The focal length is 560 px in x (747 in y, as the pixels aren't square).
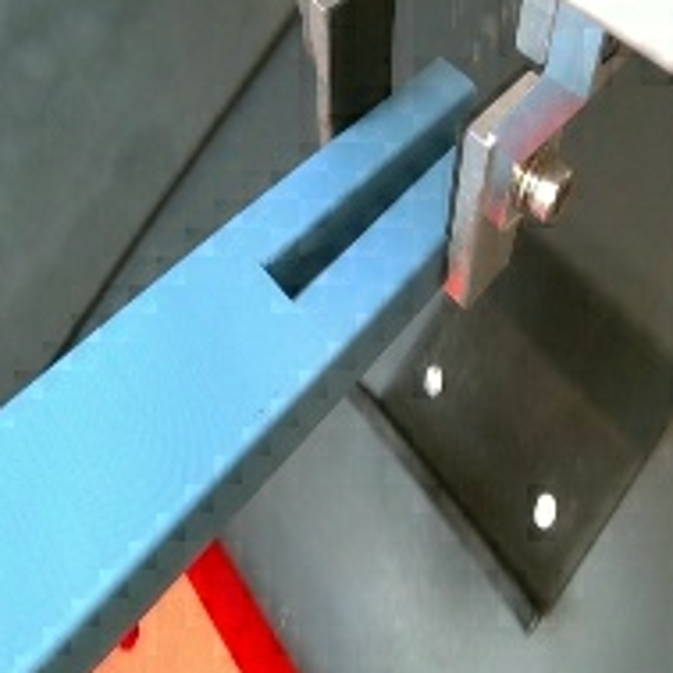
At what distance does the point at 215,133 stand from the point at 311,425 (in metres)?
0.331

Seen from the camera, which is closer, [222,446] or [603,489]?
[222,446]

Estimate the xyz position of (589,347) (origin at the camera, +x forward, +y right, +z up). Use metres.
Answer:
(0.261, 0.122, -0.004)

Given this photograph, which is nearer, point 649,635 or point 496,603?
point 649,635

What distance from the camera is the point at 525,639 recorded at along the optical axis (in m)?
0.266

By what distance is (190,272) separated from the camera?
13.3 cm

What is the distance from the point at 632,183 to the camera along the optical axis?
0.954ft

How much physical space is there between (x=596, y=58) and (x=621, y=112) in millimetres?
233

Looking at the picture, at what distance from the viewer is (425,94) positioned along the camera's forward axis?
16.4 centimetres

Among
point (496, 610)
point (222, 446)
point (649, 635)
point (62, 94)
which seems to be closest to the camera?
point (222, 446)

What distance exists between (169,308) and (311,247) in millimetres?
37

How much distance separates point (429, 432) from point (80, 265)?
0.275 metres

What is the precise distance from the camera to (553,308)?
27.0 cm

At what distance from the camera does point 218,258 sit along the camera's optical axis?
0.135 m

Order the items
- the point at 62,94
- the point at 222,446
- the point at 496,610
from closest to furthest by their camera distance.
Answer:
the point at 222,446, the point at 496,610, the point at 62,94

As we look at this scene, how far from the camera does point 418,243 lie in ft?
0.455

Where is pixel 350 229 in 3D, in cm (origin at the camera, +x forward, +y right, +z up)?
(15.2, 0.4, 2.2)

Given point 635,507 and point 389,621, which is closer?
point 635,507

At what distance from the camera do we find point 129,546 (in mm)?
103

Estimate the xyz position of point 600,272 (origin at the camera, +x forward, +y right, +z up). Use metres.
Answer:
(0.288, 0.141, 0.026)

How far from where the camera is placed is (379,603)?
0.298 m

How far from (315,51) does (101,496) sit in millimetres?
97

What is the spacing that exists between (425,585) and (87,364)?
21.7 centimetres
